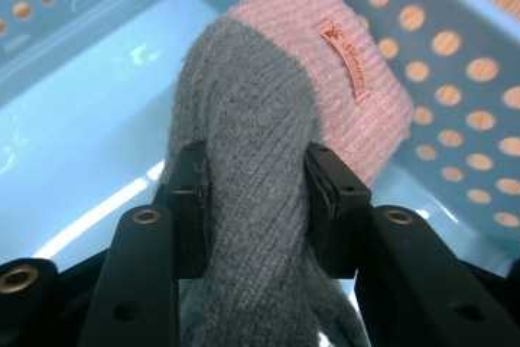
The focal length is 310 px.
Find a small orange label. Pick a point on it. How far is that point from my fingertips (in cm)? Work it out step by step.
Where the fingertips would meet: pixel (260, 179), depth ~ 11.2 cm
Small orange label: pixel (331, 32), depth ~ 11.6 cm
Ahead = object depth - fingertip depth = 11.6 - 11.2 = 0.4 cm
Right of the fingertips ~ 2.7 cm
Down from the fingertips ~ -5.4 cm
Straight-line distance = sqrt(ahead**2 + right**2 + down**2) = sqrt(0.4**2 + 2.7**2 + (-5.4)**2) = 6.1 cm
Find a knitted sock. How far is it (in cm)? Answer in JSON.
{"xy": [265, 100], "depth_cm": 9.9}
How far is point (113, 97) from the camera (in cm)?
17.4
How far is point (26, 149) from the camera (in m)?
0.162
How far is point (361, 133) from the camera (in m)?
0.116
